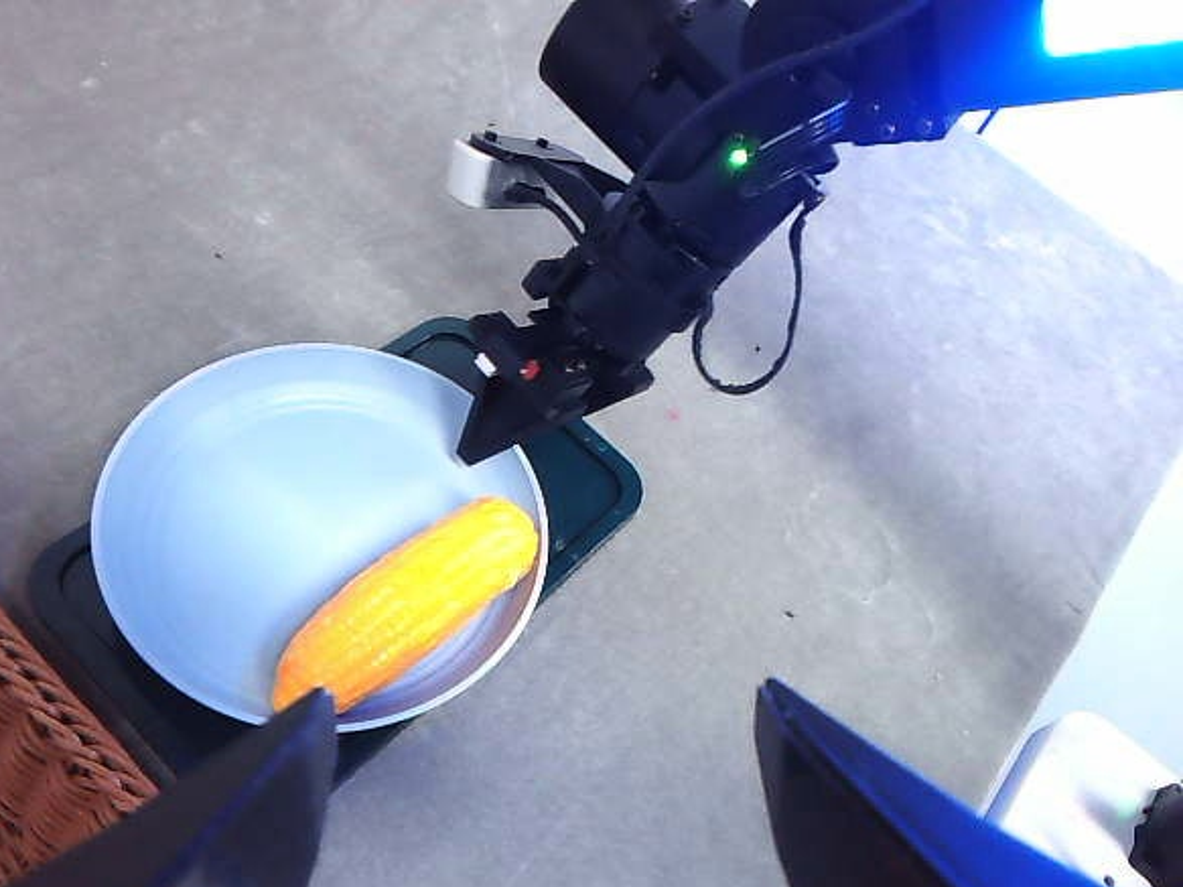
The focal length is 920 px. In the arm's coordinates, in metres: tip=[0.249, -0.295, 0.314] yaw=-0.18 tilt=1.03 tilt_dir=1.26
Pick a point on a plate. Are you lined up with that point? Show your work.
Plate: at (230, 508)
Where the gripper would land if lowered straight down: below the image
Offset right in the image ~ -0.103 m
Offset up in the image ~ 0.215 m
Image right, in the arm's axes = (cos(yaw), sin(yaw)) = (cos(-0.18), sin(-0.18)) = (0.984, -0.179)
Image up, in the arm's axes = (-sin(yaw), cos(yaw)) = (0.179, 0.984)
Move = offset right * image right + offset up * image up = -0.103 * (0.984, -0.179) + 0.215 * (0.179, 0.984) = (-0.063, 0.230) m
Target = tip + move = (0.249, -0.295) + (-0.063, 0.230) = (0.186, -0.065) m
Distance to move = sqrt((-0.063)**2 + 0.230**2) = 0.238 m
Lined up (within 0.02 m)? 0.238 >= 0.02, so no
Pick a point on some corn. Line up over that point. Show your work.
Corn: at (408, 603)
Where the gripper would land if lowered straight down: below the image
Offset right in the image ~ -0.015 m
Offset up in the image ~ 0.153 m
Image right, in the arm's axes = (cos(yaw), sin(yaw)) = (cos(-0.18), sin(-0.18)) = (0.984, -0.179)
Image up, in the arm's axes = (-sin(yaw), cos(yaw)) = (0.179, 0.984)
Move = offset right * image right + offset up * image up = -0.015 * (0.984, -0.179) + 0.153 * (0.179, 0.984) = (0.013, 0.153) m
Target = tip + move = (0.249, -0.295) + (0.013, 0.153) = (0.262, -0.142) m
Distance to move = sqrt(0.013**2 + 0.153**2) = 0.154 m
Lined up before moving (within 0.02 m)? 0.154 >= 0.02, so no
